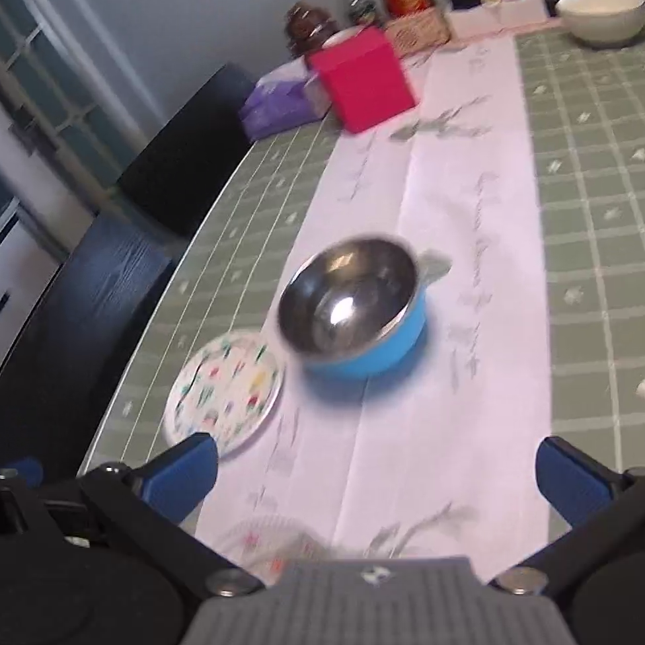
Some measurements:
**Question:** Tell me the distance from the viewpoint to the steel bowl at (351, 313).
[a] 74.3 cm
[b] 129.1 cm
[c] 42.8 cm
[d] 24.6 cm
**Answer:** c

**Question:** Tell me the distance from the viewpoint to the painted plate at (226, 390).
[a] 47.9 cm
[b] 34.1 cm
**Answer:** a

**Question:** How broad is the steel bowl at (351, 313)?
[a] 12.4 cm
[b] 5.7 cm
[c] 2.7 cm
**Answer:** a

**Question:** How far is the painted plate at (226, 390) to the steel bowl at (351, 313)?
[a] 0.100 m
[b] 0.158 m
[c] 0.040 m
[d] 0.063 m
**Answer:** b

